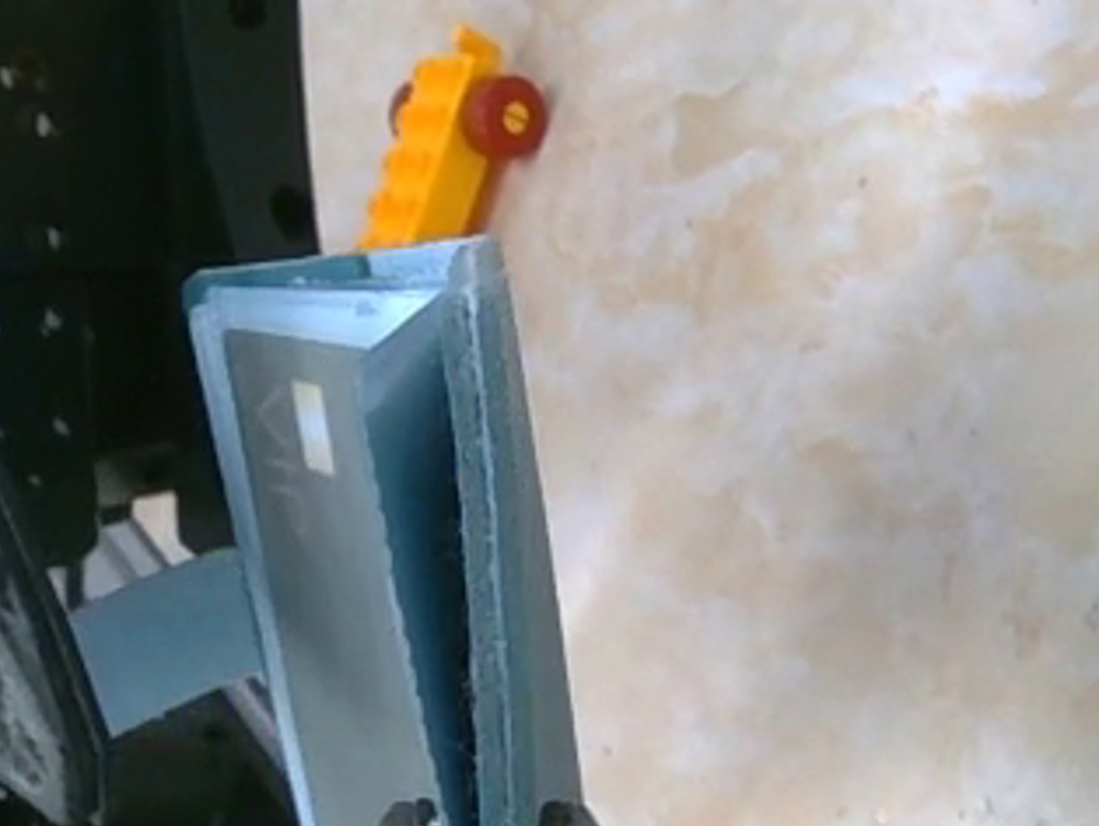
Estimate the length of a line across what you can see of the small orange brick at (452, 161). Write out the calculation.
Real size ≈ 4.0 cm
Edges: (393, 120), (491, 188)
Size in pixels = sqrt((491 - 393)^2 + (188 - 120)^2) = 119 px
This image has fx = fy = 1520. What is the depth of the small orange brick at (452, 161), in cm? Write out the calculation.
Depth = focal length * real size / size in pixels = 1520 * 4.0 / 119 = 51.1 cm
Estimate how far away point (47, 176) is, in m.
0.232
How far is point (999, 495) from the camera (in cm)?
34.5
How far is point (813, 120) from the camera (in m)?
0.415
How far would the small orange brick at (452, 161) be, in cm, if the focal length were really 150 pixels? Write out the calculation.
Depth = focal length * real size / size in pixels = 150 * 4.0 / 119 = 5.0 cm
